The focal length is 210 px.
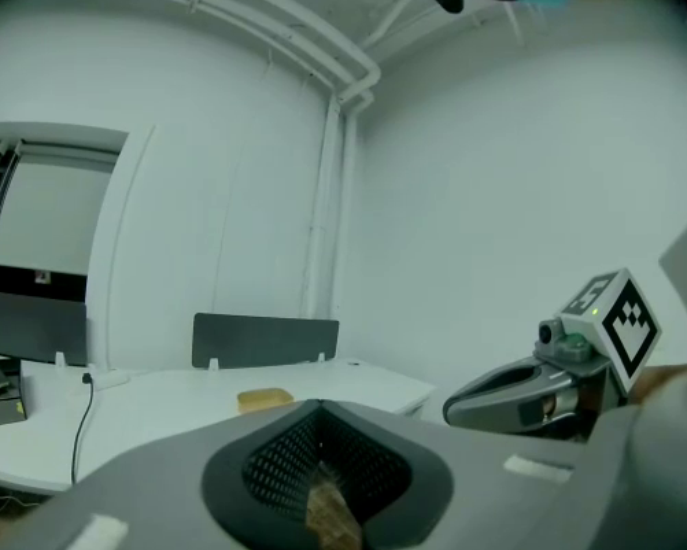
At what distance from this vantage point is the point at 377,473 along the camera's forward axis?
0.183 ft

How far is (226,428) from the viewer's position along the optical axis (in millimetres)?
61

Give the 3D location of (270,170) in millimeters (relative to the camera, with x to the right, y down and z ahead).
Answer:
(-409, -620, 1113)

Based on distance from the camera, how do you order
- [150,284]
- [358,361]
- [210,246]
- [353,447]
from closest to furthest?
[353,447]
[150,284]
[210,246]
[358,361]

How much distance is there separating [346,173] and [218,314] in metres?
1.301

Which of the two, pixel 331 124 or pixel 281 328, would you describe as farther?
pixel 331 124

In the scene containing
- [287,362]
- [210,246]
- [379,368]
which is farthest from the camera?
[379,368]

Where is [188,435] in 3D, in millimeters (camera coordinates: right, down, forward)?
(-56, 58, 50)

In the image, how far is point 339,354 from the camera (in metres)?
1.290

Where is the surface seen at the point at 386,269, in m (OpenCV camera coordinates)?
(0.273, -0.037, 1.330)

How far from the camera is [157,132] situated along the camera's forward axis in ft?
2.172

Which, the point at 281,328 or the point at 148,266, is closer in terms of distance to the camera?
the point at 148,266

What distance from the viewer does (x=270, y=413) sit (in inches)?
3.27

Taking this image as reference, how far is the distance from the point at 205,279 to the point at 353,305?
3.051ft

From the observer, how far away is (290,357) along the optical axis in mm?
998

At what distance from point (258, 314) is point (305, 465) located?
1.042 metres

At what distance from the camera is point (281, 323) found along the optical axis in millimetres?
972

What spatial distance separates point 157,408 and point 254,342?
512mm

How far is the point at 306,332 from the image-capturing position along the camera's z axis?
107.0cm

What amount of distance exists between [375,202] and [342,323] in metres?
0.894

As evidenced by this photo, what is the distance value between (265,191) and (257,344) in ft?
2.725

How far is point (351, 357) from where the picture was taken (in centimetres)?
134.0

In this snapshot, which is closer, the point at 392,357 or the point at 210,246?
the point at 210,246
